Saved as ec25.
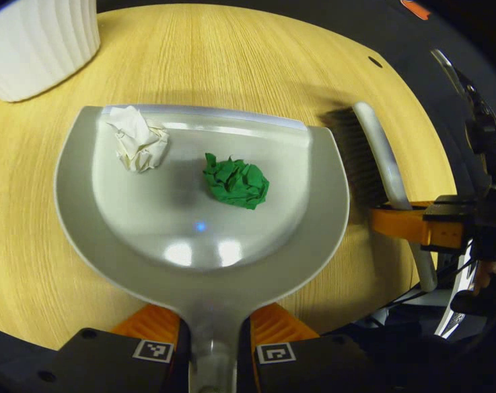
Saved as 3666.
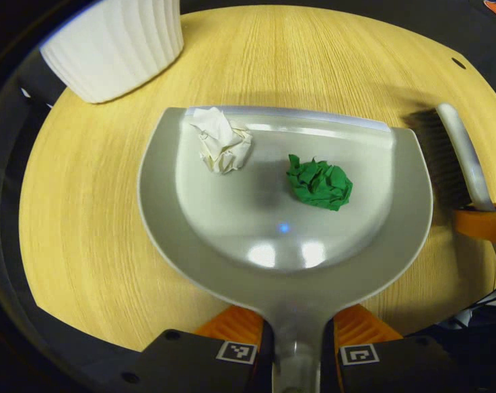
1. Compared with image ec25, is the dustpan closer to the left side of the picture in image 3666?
no
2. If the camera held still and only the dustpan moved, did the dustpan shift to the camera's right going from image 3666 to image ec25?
no
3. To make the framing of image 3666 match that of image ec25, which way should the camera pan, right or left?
right
